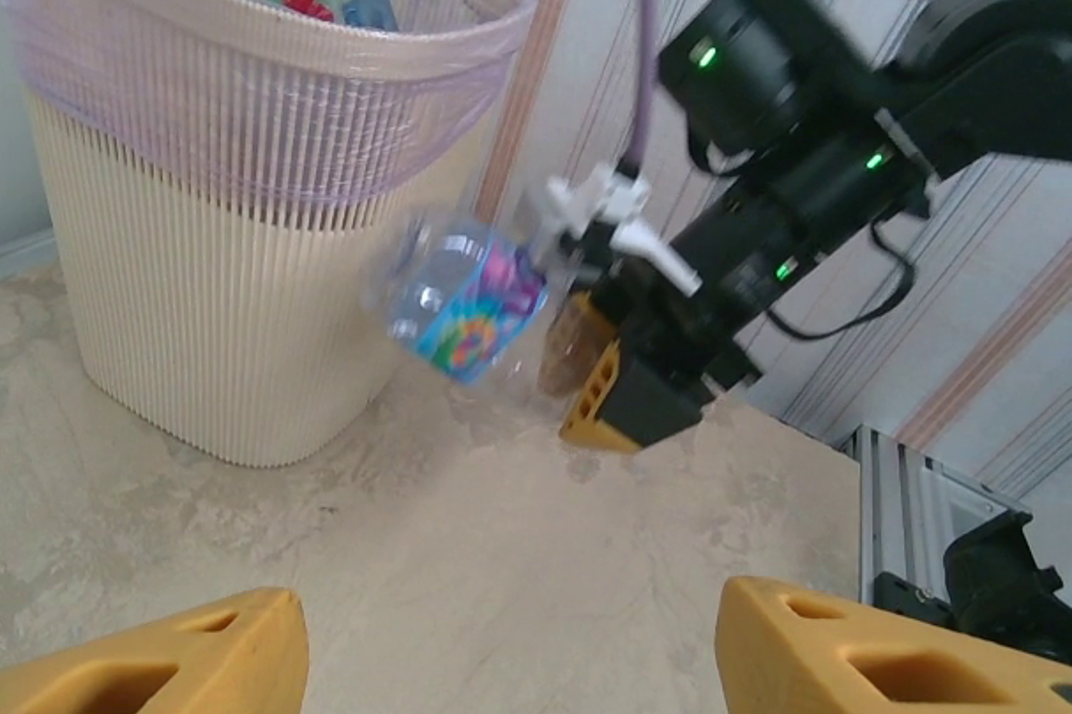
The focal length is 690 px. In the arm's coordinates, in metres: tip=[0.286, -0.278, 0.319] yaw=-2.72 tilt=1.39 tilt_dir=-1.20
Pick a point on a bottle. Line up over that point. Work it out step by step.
Bottle: at (461, 303)
Spot straight below the gripper: below the picture
Error right in the picture ~ 0.002 m
Error up in the picture ~ 0.187 m
Picture right, in the arm's axes = (cos(yaw), sin(yaw)) = (cos(-2.72), sin(-2.72)) = (-0.912, -0.409)
Picture up, in the arm's axes = (-sin(yaw), cos(yaw)) = (0.409, -0.912)
Move = error right * picture right + error up * picture up = 0.002 * (-0.912, -0.409) + 0.187 * (0.409, -0.912) = (0.075, -0.171) m
Target = tip + move = (0.286, -0.278) + (0.075, -0.171) = (0.361, -0.449) m
Length of the move = sqrt(0.075**2 + (-0.171)**2) = 0.187 m
Lined up already (within 0.02 m)? 0.187 >= 0.02, so no
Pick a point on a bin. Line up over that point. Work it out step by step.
Bin: at (209, 296)
Spot straight below the gripper: below the picture
Error right in the picture ~ -0.124 m
Error up in the picture ~ 0.263 m
Picture right, in the arm's axes = (cos(yaw), sin(yaw)) = (cos(-2.72), sin(-2.72)) = (-0.912, -0.409)
Picture up, in the arm's axes = (-sin(yaw), cos(yaw)) = (0.409, -0.912)
Move = error right * picture right + error up * picture up = -0.124 * (-0.912, -0.409) + 0.263 * (0.409, -0.912) = (0.221, -0.189) m
Target = tip + move = (0.286, -0.278) + (0.221, -0.189) = (0.507, -0.467) m
Length of the move = sqrt(0.221**2 + (-0.189)**2) = 0.291 m
Lined up already (within 0.02 m)? 0.291 >= 0.02, so no
